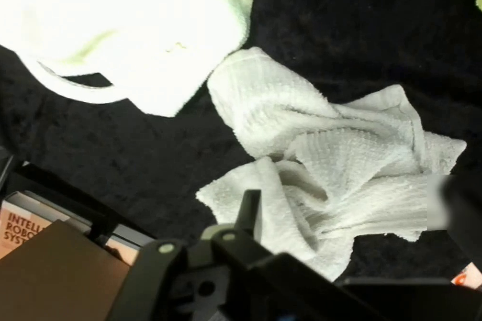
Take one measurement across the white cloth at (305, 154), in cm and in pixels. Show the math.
Actual size ~ 18.0 cm
Edge pixels: (218, 113), (427, 212)
Size in the image = sqrt((427 - 218)**2 + (212 - 113)**2) = 231 px
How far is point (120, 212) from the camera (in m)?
0.342
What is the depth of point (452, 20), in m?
0.253
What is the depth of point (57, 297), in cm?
64.3
